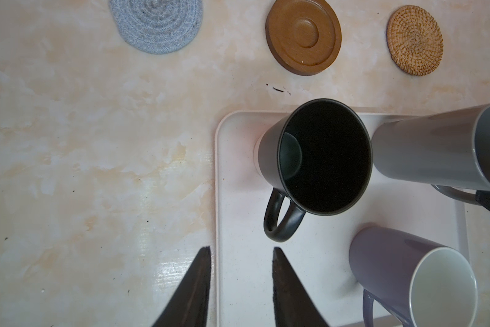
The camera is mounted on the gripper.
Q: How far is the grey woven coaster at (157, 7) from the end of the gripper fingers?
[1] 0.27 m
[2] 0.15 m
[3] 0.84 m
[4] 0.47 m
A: 1
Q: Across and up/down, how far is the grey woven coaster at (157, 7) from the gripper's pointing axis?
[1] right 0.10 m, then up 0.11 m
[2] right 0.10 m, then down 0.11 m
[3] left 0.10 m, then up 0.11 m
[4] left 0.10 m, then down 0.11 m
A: 3
